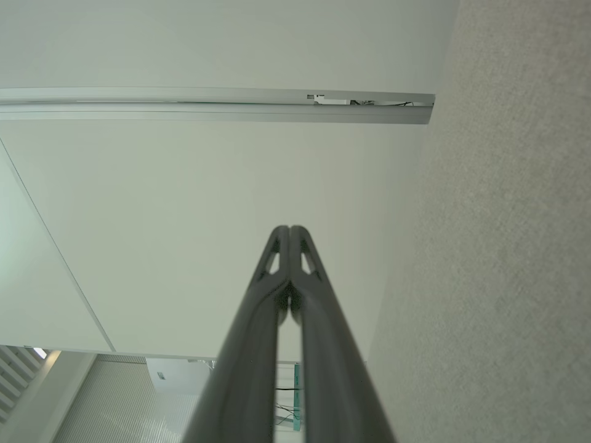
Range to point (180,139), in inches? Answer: 27.6 inches.
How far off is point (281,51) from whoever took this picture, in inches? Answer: 22.7 inches.
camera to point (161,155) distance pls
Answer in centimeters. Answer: 72.9 centimeters.
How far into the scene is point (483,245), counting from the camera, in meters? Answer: 0.225 meters.
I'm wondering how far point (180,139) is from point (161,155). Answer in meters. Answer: 0.068 meters.
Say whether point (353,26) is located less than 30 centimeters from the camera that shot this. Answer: Nope.
